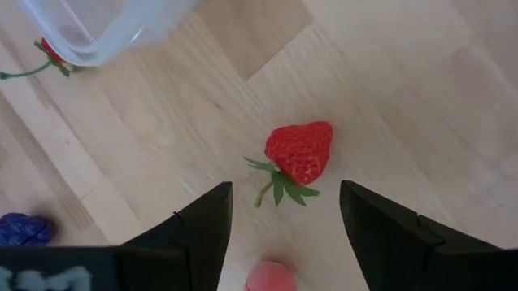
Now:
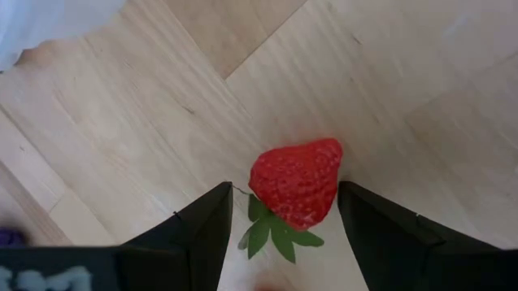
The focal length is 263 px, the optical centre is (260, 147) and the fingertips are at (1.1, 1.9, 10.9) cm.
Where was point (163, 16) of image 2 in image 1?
[203, 36]
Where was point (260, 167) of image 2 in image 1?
[273, 138]
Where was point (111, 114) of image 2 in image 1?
[152, 110]
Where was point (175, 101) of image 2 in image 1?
[206, 97]
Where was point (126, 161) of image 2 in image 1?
[159, 148]
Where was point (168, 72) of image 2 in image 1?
[203, 76]
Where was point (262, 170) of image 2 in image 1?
[274, 139]
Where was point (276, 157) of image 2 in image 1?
[283, 132]
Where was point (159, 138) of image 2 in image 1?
[190, 128]
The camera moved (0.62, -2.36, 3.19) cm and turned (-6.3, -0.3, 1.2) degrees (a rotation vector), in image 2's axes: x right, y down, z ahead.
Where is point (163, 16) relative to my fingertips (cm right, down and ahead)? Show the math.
In image 1: (203, 36)
Lens distortion: small
With the camera's turn undone = (203, 36) rotated by (6.3, 0.3, -1.2) degrees = (199, 2)
Parallax in x = 199 - 163 = 36 px
Pixels from centre = 199 - 260 = -61 px
Depth = (focal length * move right - pixels from centre * move ahead) / parallax = (263 * 0.62 - (-61) * 3.19) / 36 = (163.06 - (-194.59)) / 36 = 357.65 / 36 = 9.9 cm
Right of the camera = (x - centre x) * depth / focal length = (163 - 260) * 9.9 / 263 = -3.7 cm
Down from the camera = (y - centre y) * depth / focal length = (16 - 147) * 9.9 / 263 = -4.9 cm
Offset = (right, down, depth) - fingertips = (-3.7, -4.9, 9.9) - (1.1, 1.9, 10.9) = (-4.8, -6.8, -1.0) cm
Is that point where the fingertips would close? no
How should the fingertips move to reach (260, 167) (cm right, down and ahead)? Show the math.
In image 1: (273, 138)
Lens distortion: small
With the camera's turn undone = (273, 138) rotated by (6.3, 0.3, -1.2) degrees = (274, 109)
Parallax in y = 109 - 167 = -58 px
Pixels from centre = 109 - 147 = -38 px
Depth = (focal length * move down - pixels from centre * move ahead) / parallax = (263 * (-2.36) - (-38) * 3.19) / (-58) = (-620.68 - (-121.22)) / (-58) = -499.46 / (-58) = 8.6 cm
Right of the camera = (x - centre x) * depth / focal length = (260 - 260) * 8.6 / 263 = 0.0 cm
Down from the camera = (y - centre y) * depth / focal length = (167 - 147) * 8.6 / 263 = 0.7 cm
Offset = (right, down, depth) - fingertips = (0.0, 0.7, 8.6) - (1.1, 1.9, 10.9) = (-1.1, -1.2, -2.3) cm
Is that point where the fingertips would close? no
